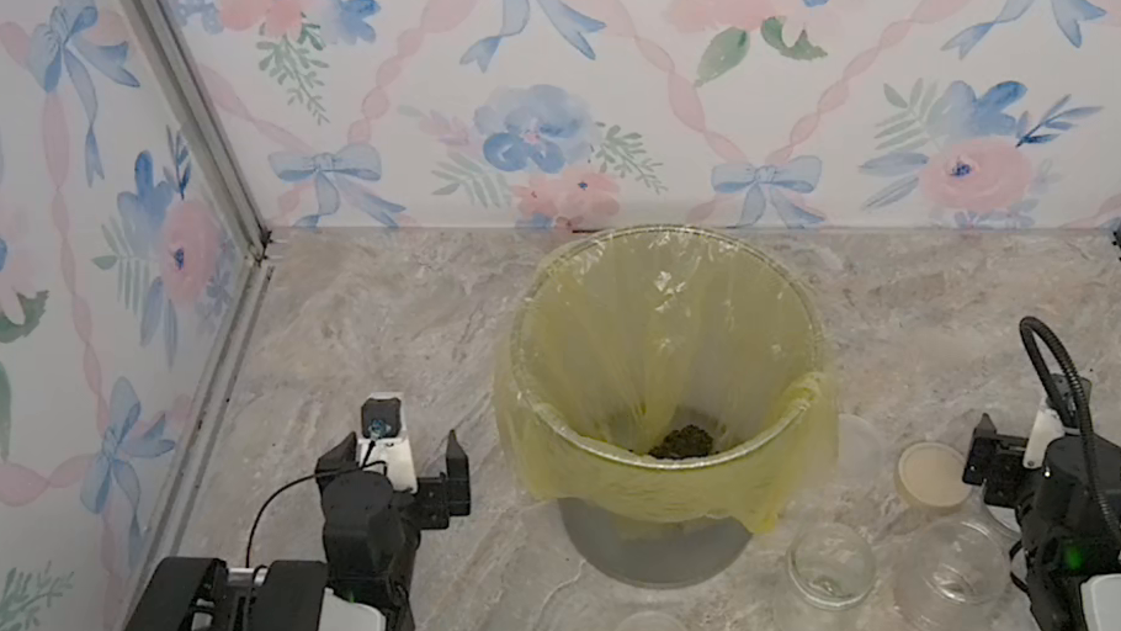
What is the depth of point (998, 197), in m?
1.237
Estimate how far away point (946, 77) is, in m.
1.091
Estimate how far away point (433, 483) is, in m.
0.838
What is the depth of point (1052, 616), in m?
0.718
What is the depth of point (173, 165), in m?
1.083
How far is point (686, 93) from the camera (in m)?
1.108
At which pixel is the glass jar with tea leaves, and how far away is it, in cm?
(832, 566), 93.3 cm
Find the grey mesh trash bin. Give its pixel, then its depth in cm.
(655, 552), 95.1 cm
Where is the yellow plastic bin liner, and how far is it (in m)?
(701, 351), 0.896 m
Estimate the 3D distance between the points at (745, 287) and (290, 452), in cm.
55.0
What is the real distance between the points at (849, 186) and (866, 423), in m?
0.350
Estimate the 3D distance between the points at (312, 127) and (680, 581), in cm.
70.5
